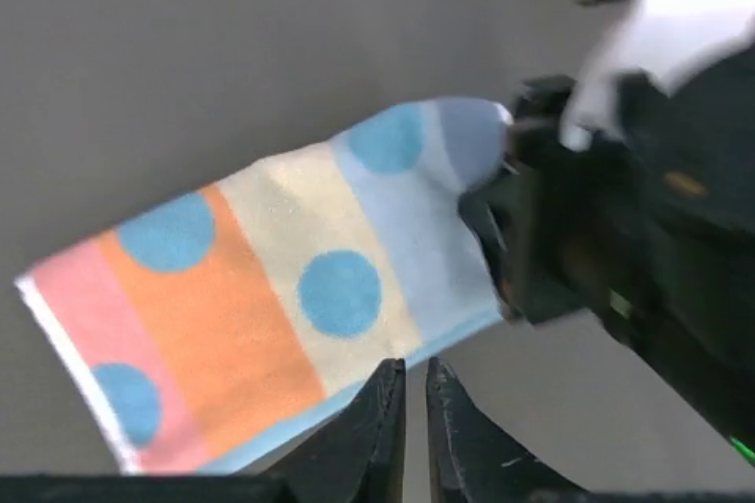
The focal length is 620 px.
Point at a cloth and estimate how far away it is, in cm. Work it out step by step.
Pixel: (225, 318)
Edges: (82, 391), (457, 217)
Apparent size = sqrt((457 - 82)^2 + (391 - 217)^2) = 413 px
True size: about 20.3 cm
Depth = focal length * true size / apparent size = 620 * 20.3 / 413 = 30.5 cm
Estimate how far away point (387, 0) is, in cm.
35.2
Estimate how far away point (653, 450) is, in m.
0.392
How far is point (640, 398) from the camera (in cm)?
39.1
